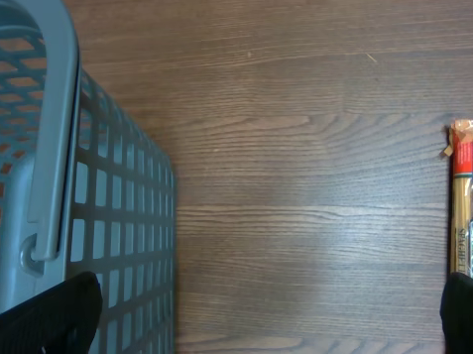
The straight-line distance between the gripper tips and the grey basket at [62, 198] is 4.9 inches.
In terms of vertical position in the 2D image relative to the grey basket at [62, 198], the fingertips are further down.
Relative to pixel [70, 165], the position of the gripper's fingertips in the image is lower.
